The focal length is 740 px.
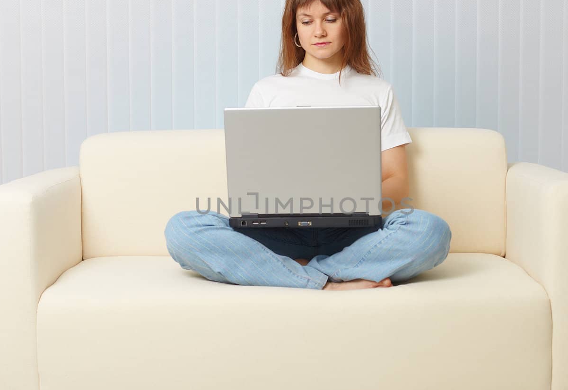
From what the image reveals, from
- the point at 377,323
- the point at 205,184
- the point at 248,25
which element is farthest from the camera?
the point at 248,25

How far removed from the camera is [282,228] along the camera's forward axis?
187cm

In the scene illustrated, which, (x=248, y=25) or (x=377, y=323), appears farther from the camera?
(x=248, y=25)

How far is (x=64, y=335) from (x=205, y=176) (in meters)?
0.68

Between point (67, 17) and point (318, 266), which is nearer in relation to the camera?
point (318, 266)

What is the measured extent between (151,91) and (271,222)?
1.51 metres

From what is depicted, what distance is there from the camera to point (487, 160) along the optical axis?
6.95 ft

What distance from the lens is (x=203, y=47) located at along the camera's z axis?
2983 millimetres

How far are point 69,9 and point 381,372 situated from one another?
2.07 meters

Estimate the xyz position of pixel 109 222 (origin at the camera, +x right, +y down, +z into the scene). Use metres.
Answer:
(-0.50, 0.08, 2.12)

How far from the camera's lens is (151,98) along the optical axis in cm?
300

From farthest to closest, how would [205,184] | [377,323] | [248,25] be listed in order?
[248,25], [205,184], [377,323]

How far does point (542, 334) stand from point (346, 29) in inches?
40.2

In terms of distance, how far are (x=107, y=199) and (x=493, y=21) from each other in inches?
68.7

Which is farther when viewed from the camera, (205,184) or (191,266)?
(205,184)

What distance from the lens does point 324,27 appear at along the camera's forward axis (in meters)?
2.12

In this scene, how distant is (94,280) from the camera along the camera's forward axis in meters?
1.76

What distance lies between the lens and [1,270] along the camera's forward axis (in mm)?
1644

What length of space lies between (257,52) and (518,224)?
1444 millimetres

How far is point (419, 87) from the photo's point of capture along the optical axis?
9.78 feet

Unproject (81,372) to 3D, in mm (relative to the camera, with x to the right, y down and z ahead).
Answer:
(-447, 391, 1630)

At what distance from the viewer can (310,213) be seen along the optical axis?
165 cm

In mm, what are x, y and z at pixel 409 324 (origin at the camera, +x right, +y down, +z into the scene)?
(275, 284, 1603)
